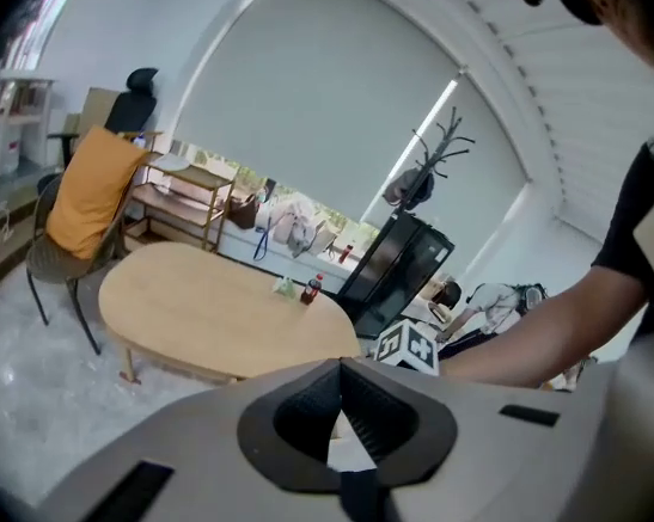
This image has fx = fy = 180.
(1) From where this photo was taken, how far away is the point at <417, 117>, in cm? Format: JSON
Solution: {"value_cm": 119.6}
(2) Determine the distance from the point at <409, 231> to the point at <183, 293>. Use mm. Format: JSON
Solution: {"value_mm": 1249}
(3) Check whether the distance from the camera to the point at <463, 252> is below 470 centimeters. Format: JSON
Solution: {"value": true}
